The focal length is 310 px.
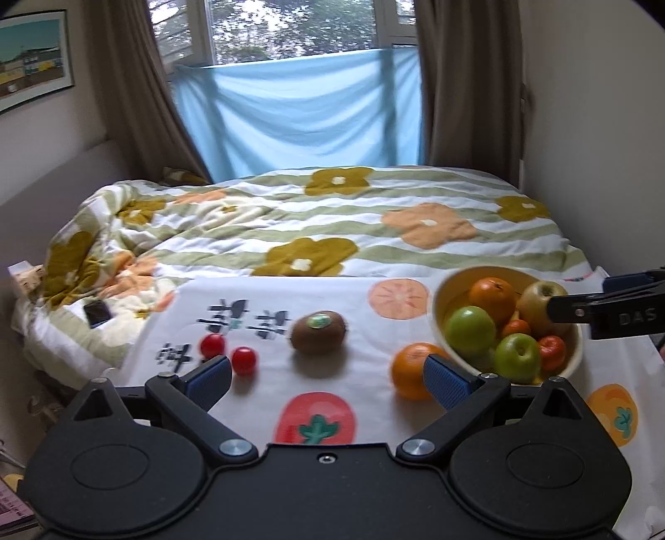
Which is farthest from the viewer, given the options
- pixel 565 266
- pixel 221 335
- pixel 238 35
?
pixel 238 35

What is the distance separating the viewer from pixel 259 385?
0.315m

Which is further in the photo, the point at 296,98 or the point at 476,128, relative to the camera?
the point at 296,98

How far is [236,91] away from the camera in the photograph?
1336 millimetres

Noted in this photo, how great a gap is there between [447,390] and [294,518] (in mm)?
85

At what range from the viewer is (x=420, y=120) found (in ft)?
4.569

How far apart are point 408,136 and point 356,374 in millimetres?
1501

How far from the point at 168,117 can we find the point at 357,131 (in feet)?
3.350

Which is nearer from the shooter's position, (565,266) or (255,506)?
(255,506)

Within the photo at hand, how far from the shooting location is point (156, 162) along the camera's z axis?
1517 millimetres

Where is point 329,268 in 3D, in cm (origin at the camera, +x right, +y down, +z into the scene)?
(0.6, -5.1, 77.1)

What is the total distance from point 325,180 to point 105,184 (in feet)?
3.722

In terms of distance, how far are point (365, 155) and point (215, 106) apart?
2.837 feet

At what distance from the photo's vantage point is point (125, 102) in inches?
47.13

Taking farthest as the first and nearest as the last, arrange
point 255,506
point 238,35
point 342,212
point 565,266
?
point 238,35 > point 342,212 > point 565,266 > point 255,506

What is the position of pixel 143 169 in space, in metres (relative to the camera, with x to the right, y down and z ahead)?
(-1.085, -0.703, 1.495)

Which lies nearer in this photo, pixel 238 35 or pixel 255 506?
pixel 255 506

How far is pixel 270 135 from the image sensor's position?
148.8 cm

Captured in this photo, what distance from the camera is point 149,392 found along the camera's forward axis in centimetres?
8.2

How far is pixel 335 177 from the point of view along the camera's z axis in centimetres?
121.9

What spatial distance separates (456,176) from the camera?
114.1 cm

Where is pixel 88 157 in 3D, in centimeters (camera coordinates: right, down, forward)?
(-118.7, -65.4, 109.4)

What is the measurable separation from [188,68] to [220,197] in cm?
87.6
